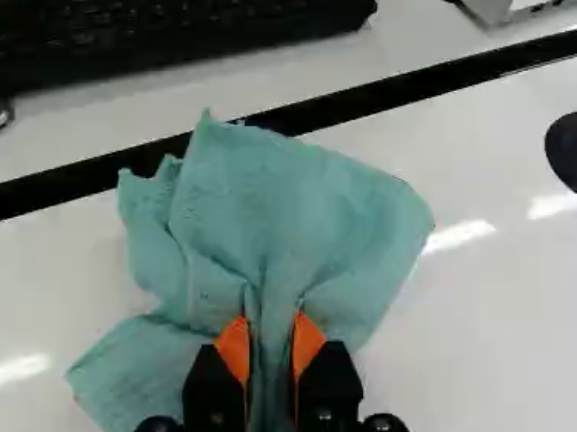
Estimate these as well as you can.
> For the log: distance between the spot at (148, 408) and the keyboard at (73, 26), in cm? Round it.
27
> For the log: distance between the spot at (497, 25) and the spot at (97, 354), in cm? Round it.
40
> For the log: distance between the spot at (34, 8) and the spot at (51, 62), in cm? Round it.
6
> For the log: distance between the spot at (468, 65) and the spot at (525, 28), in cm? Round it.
7
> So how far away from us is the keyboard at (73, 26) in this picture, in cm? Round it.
28
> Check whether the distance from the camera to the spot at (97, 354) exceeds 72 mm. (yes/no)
Yes.
